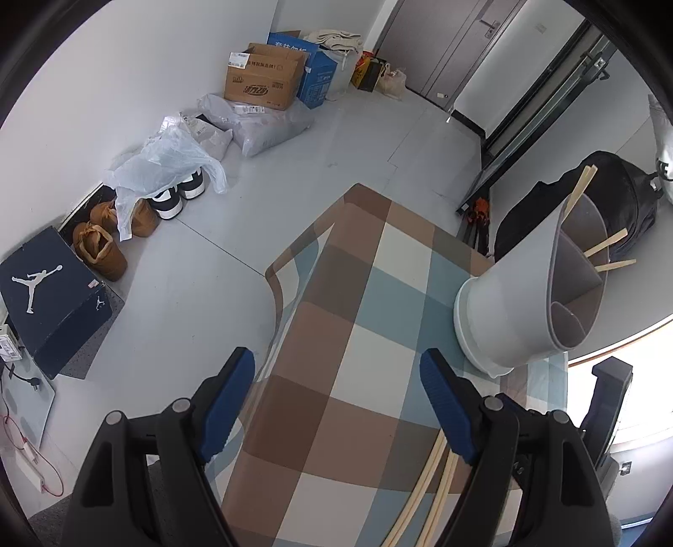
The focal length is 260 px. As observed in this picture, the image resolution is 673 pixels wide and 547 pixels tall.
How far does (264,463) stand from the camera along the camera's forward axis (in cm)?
14.3

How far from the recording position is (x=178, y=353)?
506 millimetres

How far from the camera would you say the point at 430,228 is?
0.964 feet

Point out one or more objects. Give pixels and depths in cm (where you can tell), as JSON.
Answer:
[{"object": "black backpack", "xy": [623, 198]}, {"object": "checked desk", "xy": [337, 295], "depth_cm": 21.6}, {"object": "shoebox", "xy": [51, 290]}, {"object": "holder", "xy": [517, 303], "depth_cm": 16.5}, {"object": "plastic bag", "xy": [168, 168], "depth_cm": 53.6}]

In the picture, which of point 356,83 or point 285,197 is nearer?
point 285,197

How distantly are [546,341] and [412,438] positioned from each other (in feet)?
0.440

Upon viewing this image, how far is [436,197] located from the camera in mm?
1043

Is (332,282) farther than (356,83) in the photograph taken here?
No

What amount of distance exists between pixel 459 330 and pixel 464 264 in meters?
0.102

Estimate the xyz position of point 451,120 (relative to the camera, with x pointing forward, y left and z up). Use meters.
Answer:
(1.690, -0.974, 1.396)

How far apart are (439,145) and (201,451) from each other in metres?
1.706

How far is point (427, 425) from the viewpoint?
19.1cm

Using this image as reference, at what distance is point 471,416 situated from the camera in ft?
0.217

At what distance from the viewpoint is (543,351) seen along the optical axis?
0.518 feet

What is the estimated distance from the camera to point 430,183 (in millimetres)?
1079

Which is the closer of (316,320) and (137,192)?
(316,320)

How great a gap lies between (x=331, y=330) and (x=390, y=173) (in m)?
0.982

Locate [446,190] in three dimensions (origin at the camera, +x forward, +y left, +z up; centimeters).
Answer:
(110.4, -53.2, 46.4)
